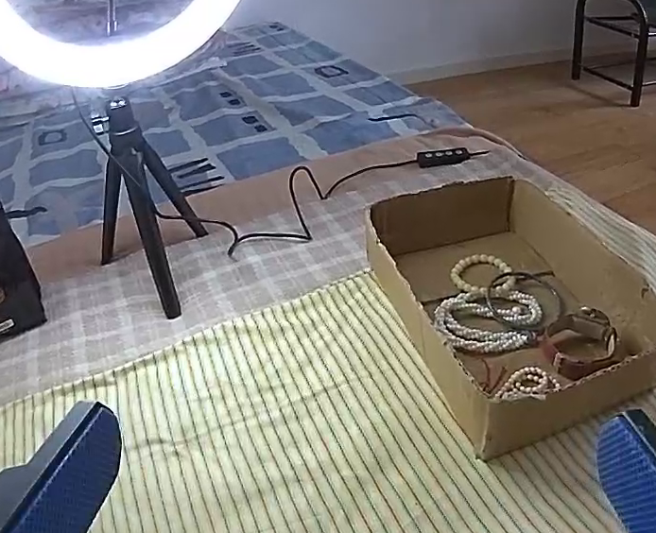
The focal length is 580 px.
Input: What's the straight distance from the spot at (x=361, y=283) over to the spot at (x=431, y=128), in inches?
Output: 16.9 in
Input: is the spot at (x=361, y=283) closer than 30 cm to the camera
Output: no
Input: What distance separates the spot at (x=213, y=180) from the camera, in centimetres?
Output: 79.0 cm
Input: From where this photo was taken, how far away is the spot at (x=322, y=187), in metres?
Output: 0.707 m
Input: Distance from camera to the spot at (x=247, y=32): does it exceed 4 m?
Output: no
